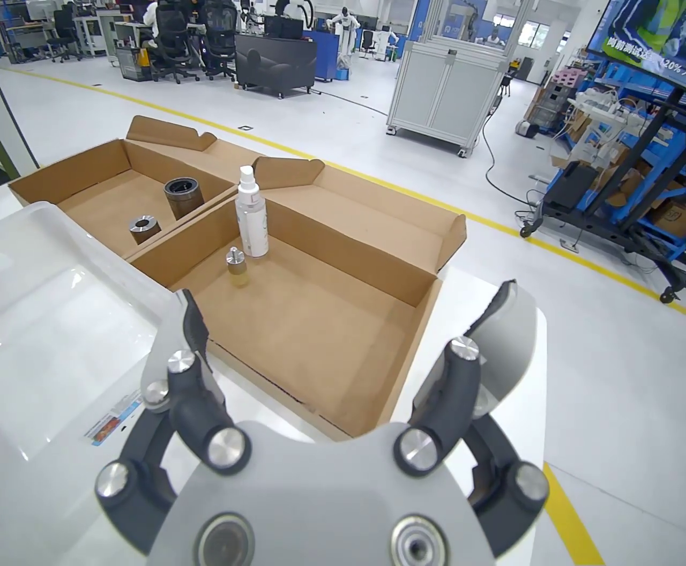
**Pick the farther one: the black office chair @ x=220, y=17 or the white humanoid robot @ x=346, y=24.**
The white humanoid robot

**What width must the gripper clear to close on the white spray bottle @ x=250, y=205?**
Around 1.6 inches

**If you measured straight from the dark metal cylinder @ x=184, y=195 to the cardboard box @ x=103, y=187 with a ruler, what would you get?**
Around 9.9 inches

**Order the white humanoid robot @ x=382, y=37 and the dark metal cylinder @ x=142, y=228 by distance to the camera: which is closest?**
The dark metal cylinder

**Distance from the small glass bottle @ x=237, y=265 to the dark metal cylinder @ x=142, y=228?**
Around 5.9 inches

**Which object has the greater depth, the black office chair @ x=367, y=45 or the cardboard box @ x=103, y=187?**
The black office chair

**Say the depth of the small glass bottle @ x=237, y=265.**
Around 13.6 inches

